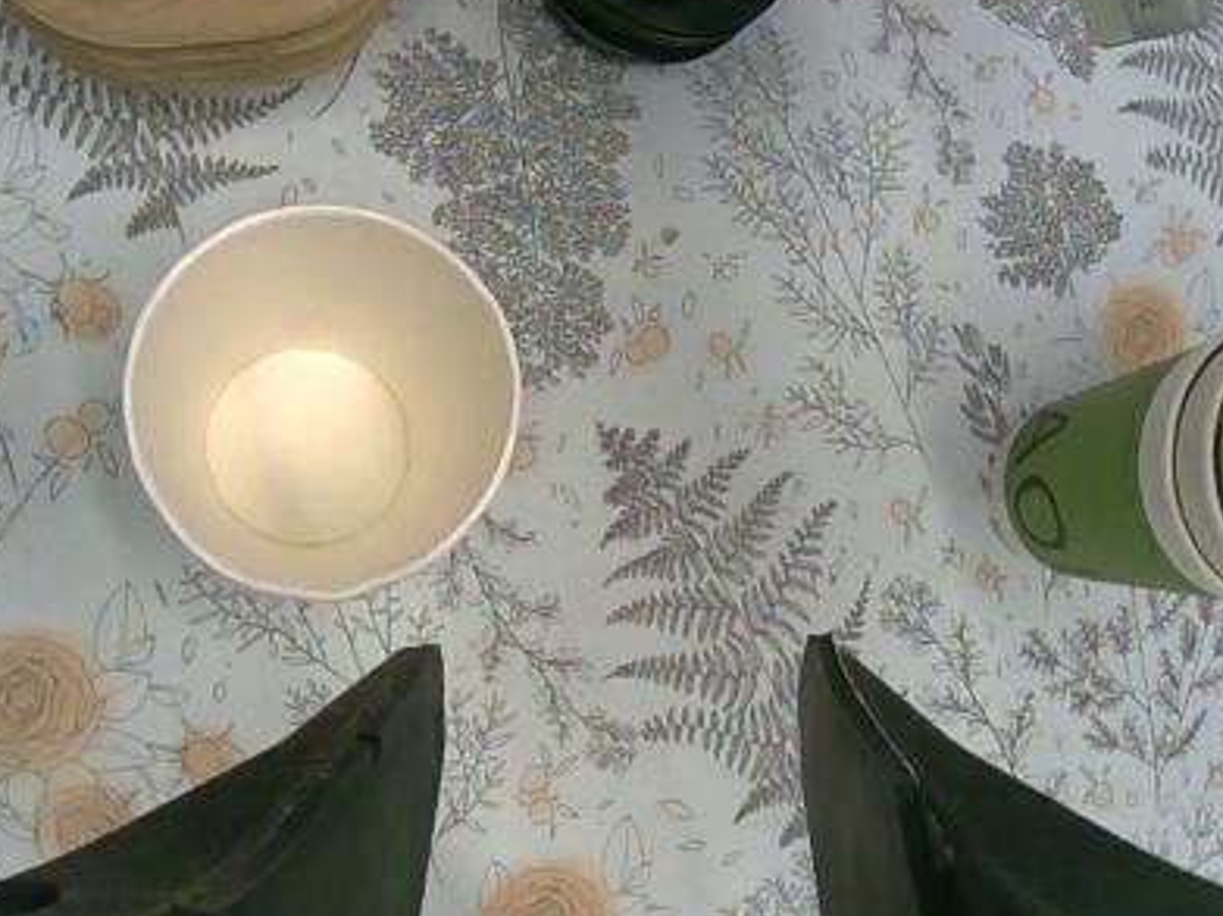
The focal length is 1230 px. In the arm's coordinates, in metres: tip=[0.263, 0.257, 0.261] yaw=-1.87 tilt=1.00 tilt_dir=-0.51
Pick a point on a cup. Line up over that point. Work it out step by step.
Cup: pixel (323, 376)
Spot straight below the gripper: (386, 646)
Offset right in the picture ≈ -0.022 m
Offset up in the picture ≈ 0.083 m
Picture right, in the arm's axes = (cos(yaw), sin(yaw)) = (cos(-1.87), sin(-1.87)) = (-0.295, -0.956)
Picture up, in the arm's axes = (-sin(yaw), cos(yaw)) = (0.956, -0.295)
Move = offset right × picture right + offset up × picture up = -0.022 × (-0.295, -0.956) + 0.083 × (0.956, -0.295) = (0.086, -0.003) m
Target = tip + move = (0.263, 0.257) + (0.086, -0.003) = (0.349, 0.254) m
Length of the move = √(0.086² + (-0.003)²) = 0.086 m
Lined up to begin with (within 0.02 m)? 0.086 ≥ 0.02, so no
